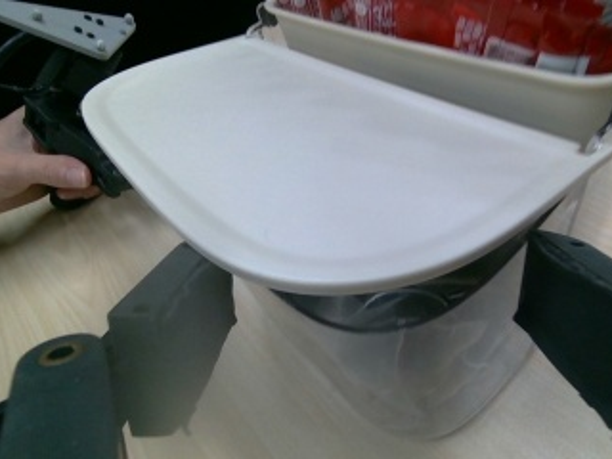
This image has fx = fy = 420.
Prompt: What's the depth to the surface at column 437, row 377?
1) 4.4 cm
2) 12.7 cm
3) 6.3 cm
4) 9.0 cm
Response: 2

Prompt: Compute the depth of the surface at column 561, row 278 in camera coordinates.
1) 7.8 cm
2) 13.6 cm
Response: 1

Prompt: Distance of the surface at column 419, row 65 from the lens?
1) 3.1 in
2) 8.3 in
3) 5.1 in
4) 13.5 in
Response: 3

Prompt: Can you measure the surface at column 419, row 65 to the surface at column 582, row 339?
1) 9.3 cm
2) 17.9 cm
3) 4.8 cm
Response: 1

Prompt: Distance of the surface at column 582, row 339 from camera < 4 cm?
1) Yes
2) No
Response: 2

